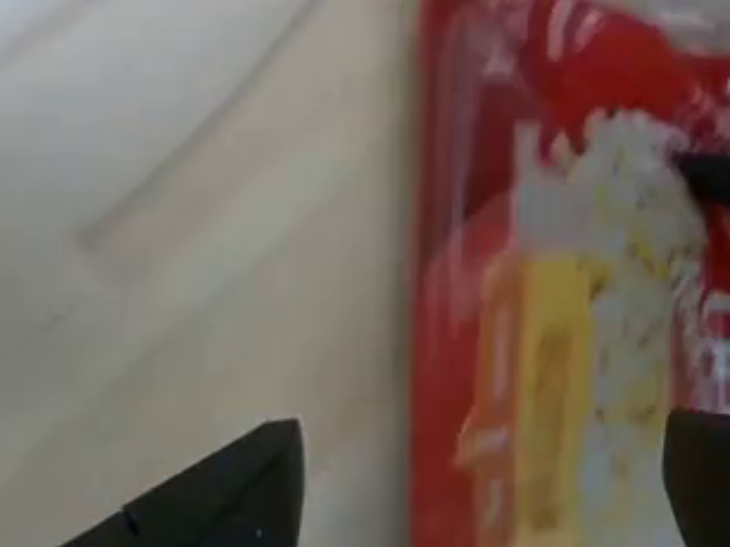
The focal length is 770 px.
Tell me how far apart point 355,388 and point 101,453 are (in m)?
0.046

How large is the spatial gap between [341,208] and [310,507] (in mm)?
55

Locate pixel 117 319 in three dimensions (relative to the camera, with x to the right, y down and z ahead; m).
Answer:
(-0.039, 0.007, 0.124)

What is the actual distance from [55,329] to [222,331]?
26 mm

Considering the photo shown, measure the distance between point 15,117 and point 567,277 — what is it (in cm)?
10.0

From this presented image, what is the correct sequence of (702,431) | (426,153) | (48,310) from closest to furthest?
(702,431) → (48,310) → (426,153)

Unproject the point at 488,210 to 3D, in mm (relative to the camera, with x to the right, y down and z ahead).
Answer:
(25, -12, 152)

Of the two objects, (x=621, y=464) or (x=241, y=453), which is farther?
(x=621, y=464)

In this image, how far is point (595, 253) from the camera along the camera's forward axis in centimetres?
15.4

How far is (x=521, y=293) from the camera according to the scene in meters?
0.148

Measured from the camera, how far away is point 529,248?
15.0 centimetres

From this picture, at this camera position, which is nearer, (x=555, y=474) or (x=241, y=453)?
(x=241, y=453)

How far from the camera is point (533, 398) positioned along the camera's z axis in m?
0.148

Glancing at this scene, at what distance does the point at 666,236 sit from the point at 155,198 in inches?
4.09

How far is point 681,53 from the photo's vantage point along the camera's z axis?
169 millimetres

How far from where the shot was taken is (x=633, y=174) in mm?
160

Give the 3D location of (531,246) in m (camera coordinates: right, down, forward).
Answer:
(0.033, -0.005, 0.150)

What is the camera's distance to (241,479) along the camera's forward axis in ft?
0.281

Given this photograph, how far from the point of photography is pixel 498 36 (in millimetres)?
155

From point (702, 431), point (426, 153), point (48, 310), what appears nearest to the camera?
point (702, 431)

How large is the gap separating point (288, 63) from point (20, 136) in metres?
0.047

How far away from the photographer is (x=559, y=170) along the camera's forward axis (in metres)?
0.155
